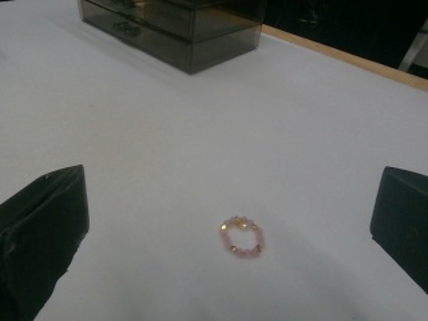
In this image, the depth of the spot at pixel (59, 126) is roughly 24 cm.
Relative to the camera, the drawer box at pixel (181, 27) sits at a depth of 30 cm.
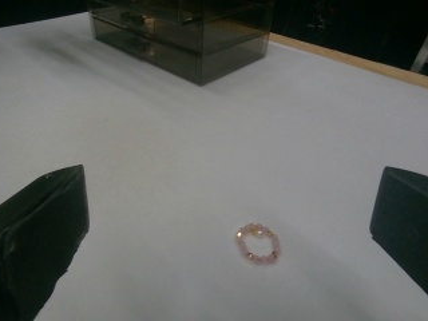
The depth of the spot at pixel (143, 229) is 18 cm.
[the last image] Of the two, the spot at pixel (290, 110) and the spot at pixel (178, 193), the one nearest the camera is the spot at pixel (178, 193).
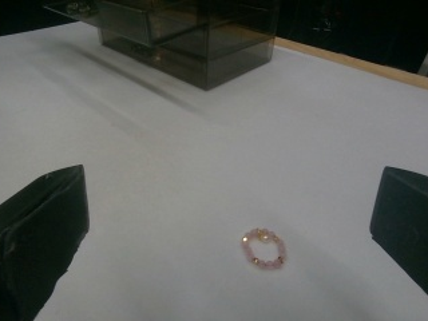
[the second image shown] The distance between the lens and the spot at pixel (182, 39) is 32 cm.
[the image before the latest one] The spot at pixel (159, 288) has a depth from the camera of 15 cm.
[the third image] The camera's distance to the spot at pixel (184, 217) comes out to 19 cm.
